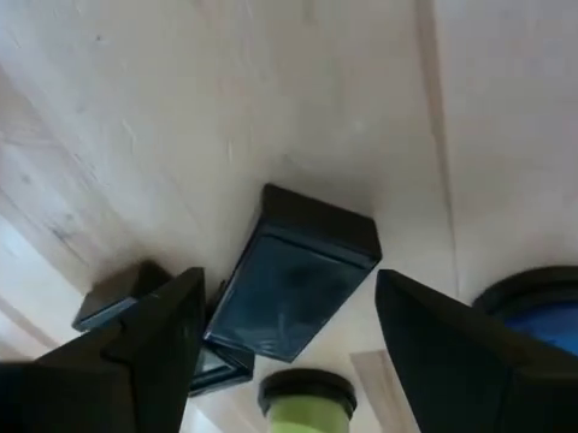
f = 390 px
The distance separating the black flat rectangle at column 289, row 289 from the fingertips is 5 millimeters.
